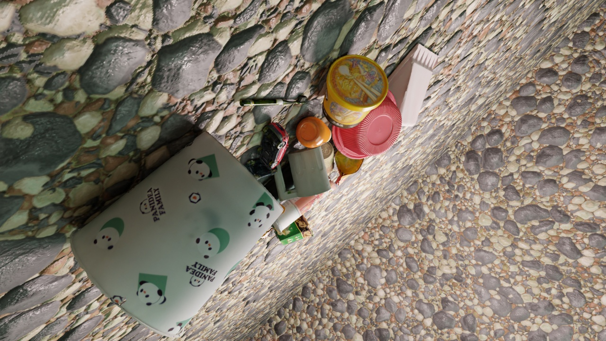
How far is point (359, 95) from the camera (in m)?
0.81
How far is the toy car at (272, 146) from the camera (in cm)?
87.8
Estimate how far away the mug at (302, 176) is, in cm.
99.8
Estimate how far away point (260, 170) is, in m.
0.92
